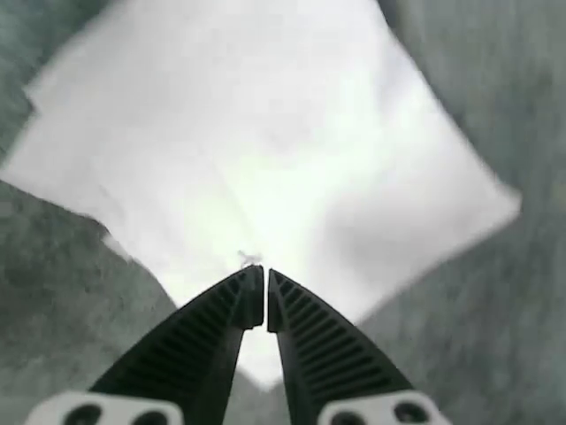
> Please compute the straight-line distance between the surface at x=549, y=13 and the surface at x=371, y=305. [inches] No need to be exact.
6 inches.
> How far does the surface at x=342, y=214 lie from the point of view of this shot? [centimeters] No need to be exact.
20 centimeters.
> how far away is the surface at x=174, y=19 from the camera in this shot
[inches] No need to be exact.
7 inches.
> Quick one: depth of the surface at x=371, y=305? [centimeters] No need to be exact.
22 centimeters.
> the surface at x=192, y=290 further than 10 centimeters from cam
Yes.
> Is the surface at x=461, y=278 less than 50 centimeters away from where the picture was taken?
Yes.
